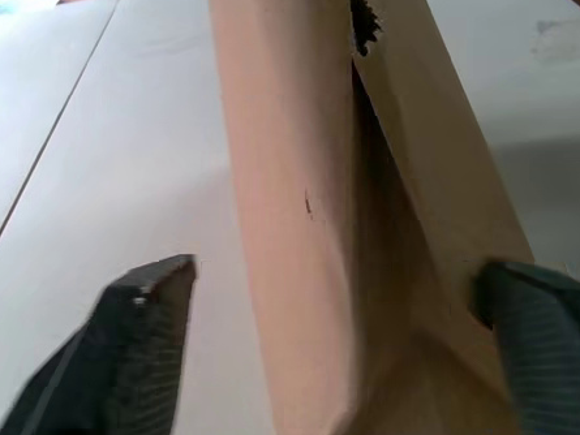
The photo places the spot at 132,16 at a depth of 51.6 cm.
The camera is separated from the spot at 39,240 by 26.7 cm.
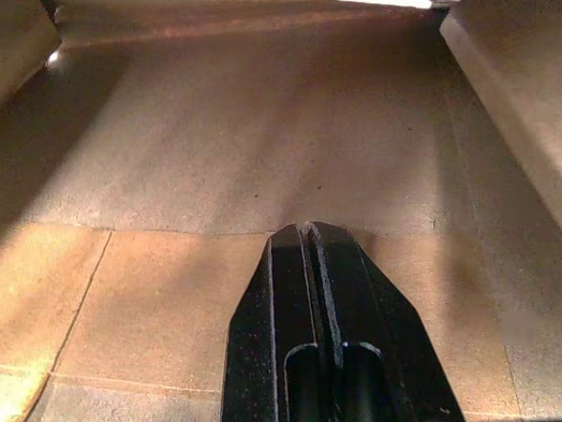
The photo places the spot at 371,127 at a depth of 12.7 cm.
The camera is separated from the spot at 242,133 by 13.1 cm.
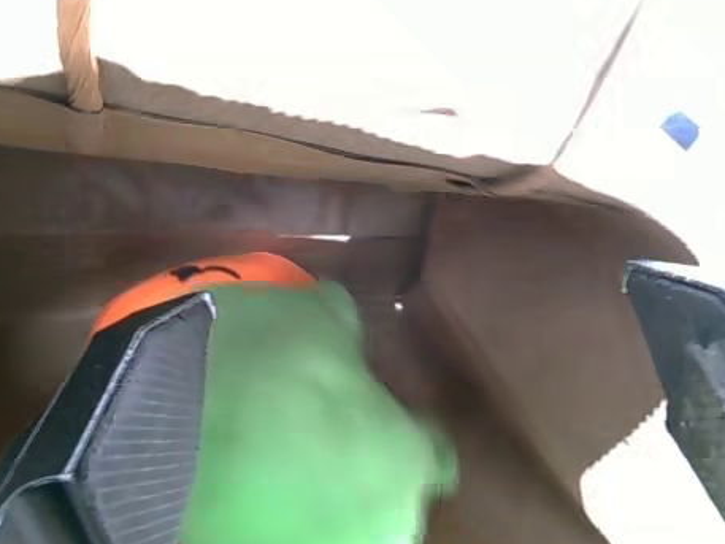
The photo places the spot at 694,451 at a depth of 8.6 cm.
The camera is separated from the spot at 422,292 by 30.1 cm.
